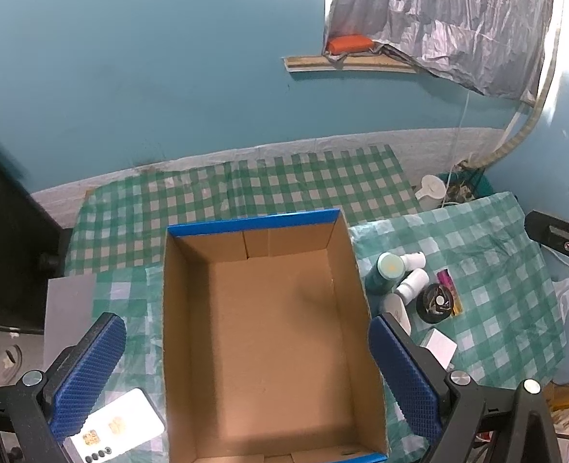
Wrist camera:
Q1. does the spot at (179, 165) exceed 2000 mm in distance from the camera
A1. no

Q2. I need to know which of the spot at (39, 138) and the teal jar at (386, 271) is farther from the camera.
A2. the spot at (39, 138)

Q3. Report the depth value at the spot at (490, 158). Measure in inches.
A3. approximately 50.0 in

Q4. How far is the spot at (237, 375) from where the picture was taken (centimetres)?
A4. approximately 38.5 cm

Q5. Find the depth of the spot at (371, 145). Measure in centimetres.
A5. approximately 108.6 cm

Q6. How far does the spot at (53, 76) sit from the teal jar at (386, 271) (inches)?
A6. approximately 36.1 in

